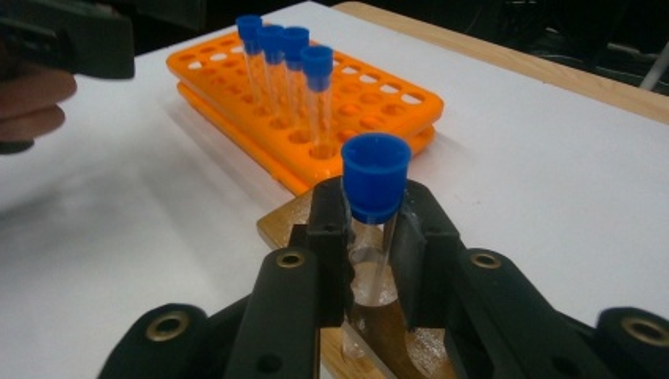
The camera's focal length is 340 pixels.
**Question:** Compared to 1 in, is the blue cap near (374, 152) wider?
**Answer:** No.

